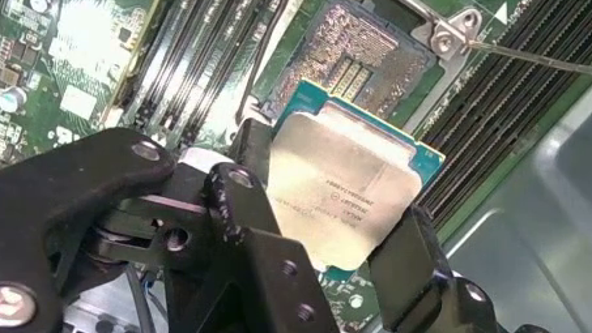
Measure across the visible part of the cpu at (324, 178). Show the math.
Physical size ≈ 4.2 cm
Endpoints: (271, 148), (398, 221)
Size in pixels = √((398 − 271)² + (221 − 148)²) = 146 px
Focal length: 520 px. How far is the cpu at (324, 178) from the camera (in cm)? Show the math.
Depth = focal length × physical size / size in pixels = 520 × 4.2 / 146 = 15.0 cm
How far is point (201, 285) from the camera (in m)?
0.11
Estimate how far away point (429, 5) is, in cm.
20.6
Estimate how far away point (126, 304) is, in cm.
30.9
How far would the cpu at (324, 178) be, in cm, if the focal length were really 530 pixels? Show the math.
Depth = focal length × physical size / size in pixels = 530 × 4.2 / 146 = 15.2 cm
